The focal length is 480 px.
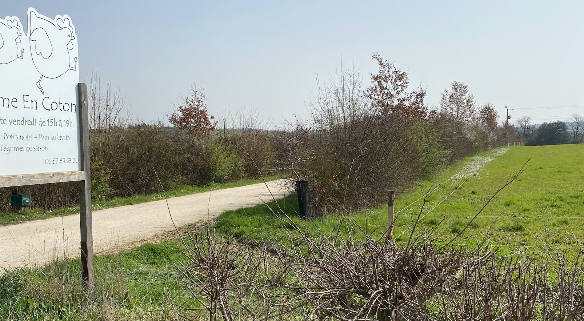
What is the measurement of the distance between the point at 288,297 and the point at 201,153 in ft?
62.3

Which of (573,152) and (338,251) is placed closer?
(338,251)

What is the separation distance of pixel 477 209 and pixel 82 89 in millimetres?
10294

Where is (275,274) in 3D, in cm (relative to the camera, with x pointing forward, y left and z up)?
(365, 12, -87)

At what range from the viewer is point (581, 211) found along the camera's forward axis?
12.6m

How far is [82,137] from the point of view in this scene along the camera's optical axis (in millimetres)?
5352

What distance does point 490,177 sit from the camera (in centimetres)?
2448

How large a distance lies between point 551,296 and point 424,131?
2027 cm

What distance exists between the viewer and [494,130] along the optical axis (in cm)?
6421

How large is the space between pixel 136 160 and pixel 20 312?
13.7 metres

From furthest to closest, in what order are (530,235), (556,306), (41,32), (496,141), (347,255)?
(496,141) → (530,235) → (41,32) → (347,255) → (556,306)

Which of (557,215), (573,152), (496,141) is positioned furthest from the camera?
(496,141)

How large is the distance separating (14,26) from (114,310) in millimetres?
2894

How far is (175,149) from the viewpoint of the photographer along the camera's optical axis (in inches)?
767

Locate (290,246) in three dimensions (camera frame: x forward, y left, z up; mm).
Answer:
(7275, 22, -1313)

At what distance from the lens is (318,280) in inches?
93.2

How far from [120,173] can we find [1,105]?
499 inches

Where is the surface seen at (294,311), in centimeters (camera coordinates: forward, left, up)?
(322, -2, -102)

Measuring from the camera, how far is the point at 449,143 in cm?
3113

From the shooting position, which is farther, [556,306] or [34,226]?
[34,226]

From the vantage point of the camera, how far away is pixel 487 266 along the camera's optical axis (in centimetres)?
232

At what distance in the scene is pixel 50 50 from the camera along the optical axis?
495cm

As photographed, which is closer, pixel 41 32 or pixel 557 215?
pixel 41 32
